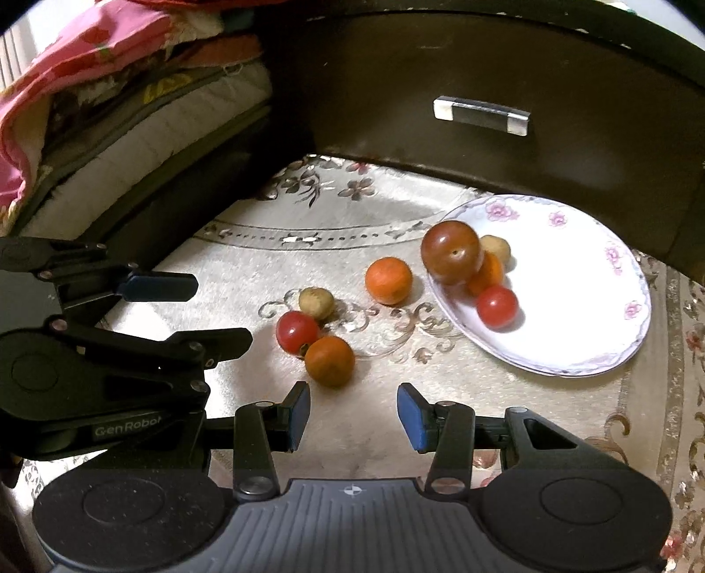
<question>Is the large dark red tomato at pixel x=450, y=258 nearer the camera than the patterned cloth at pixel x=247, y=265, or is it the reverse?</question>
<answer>the large dark red tomato</answer>
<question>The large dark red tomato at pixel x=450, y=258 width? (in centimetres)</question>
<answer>~3.9 centimetres</answer>
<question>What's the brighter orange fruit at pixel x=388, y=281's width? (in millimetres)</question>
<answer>~35 millimetres</answer>
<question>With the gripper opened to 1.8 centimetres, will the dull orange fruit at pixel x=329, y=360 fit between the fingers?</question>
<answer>no</answer>
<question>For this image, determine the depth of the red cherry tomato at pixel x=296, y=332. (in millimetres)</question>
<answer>~210 millimetres</answer>
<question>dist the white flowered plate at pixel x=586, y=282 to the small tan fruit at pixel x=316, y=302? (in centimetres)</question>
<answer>~21.4 centimetres</answer>
